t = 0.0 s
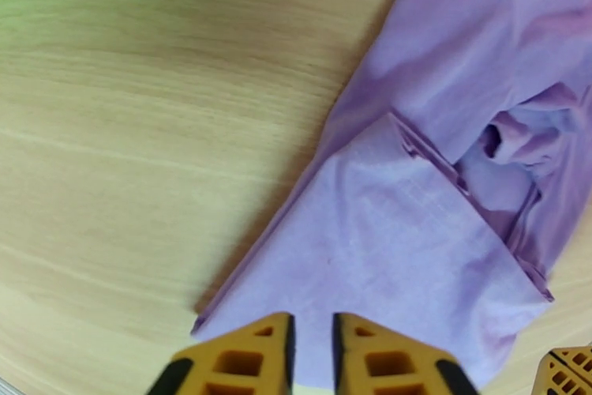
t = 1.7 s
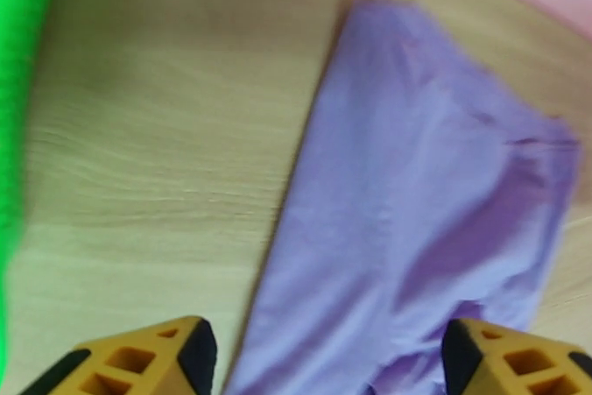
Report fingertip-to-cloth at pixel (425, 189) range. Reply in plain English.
My estimate: 13.1 cm.
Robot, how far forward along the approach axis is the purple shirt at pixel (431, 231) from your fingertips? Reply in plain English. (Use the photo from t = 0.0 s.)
9.0 cm ahead.
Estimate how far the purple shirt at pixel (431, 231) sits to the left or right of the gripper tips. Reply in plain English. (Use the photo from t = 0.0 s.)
7.1 cm to the right, more or less.
